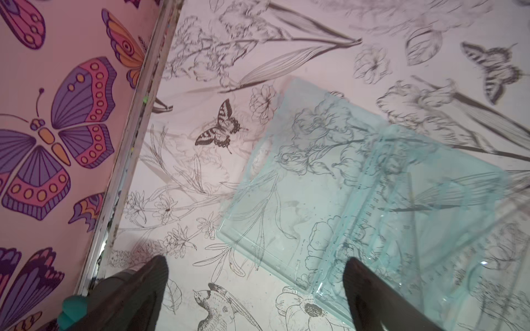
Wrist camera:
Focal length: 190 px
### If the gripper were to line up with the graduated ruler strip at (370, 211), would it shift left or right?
right

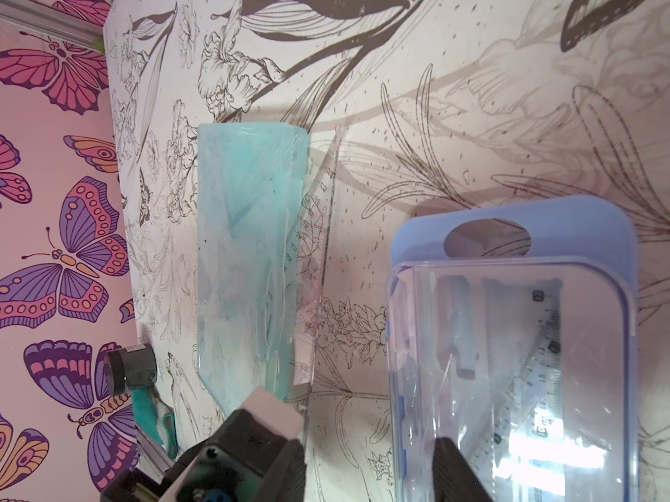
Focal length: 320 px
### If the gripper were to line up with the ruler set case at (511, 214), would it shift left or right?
right

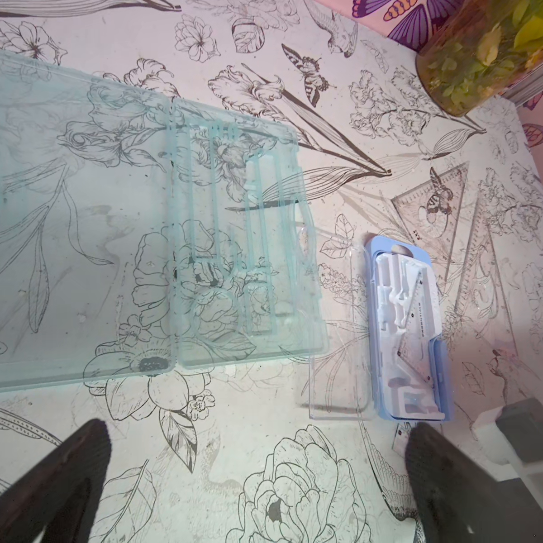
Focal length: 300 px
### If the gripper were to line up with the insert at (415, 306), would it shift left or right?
right

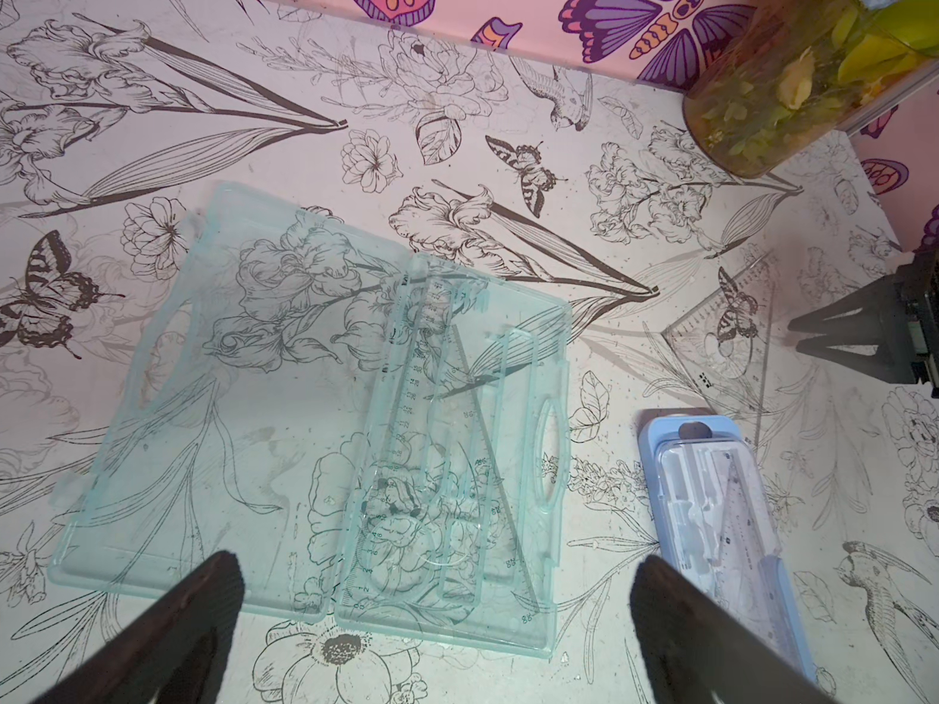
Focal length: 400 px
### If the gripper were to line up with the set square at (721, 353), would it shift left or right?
right

